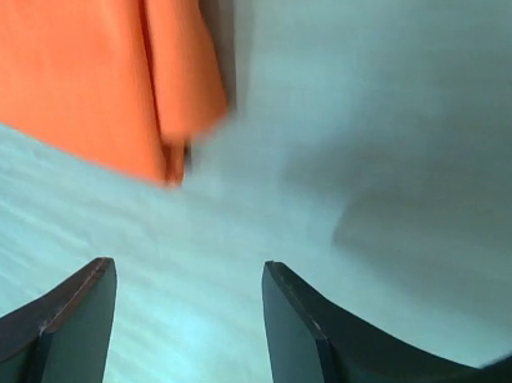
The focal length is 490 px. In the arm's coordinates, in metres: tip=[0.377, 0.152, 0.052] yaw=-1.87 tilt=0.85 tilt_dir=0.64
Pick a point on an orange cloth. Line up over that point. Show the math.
Orange cloth: at (53, 21)
Spot straight below the gripper: (259, 229)
Error right in the picture ≈ -0.073 m
Error up in the picture ≈ 0.068 m
Picture right, in the arm's axes = (cos(yaw), sin(yaw)) = (cos(-1.87), sin(-1.87)) = (-0.295, -0.956)
Picture up, in the arm's axes = (-sin(yaw), cos(yaw)) = (0.956, -0.295)
Move = error right × picture right + error up × picture up = -0.073 × (-0.295, -0.956) + 0.068 × (0.956, -0.295) = (0.087, 0.050) m
New position = tip + move = (0.377, 0.152) + (0.087, 0.050) = (0.464, 0.202) m
Length of the move = √(0.087² + 0.050²) = 0.100 m
Lined up before the move (within 0.02 m)? 0.100 ≥ 0.02, so no
